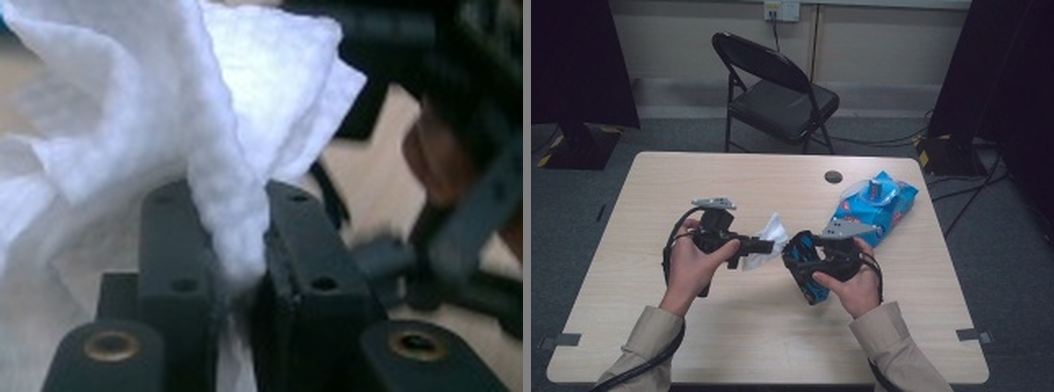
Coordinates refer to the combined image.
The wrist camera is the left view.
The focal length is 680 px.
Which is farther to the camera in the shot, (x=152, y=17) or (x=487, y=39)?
(x=487, y=39)

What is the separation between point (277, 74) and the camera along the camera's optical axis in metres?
0.113

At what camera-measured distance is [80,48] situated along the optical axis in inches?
4.08

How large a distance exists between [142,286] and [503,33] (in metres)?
0.141

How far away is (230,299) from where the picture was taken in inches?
3.64

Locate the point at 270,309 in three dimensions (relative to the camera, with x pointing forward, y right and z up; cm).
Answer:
(8.5, 0.1, -1.4)

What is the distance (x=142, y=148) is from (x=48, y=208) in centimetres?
1.8

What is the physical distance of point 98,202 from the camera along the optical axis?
4.13 inches

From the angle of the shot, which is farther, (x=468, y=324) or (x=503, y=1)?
(x=468, y=324)

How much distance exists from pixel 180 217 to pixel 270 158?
0.80 inches

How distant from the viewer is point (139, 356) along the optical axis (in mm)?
66

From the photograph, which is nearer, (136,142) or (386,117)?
(136,142)

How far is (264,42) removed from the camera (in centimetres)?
11.9

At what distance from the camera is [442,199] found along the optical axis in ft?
0.734

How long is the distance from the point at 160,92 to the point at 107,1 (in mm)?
17

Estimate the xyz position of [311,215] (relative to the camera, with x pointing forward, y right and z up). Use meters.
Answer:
(0.096, 0.006, -0.003)

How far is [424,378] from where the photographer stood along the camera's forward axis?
6.6 cm

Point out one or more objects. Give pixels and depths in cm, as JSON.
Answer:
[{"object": "crumpled white wipe", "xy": [123, 54], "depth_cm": 10.2}]
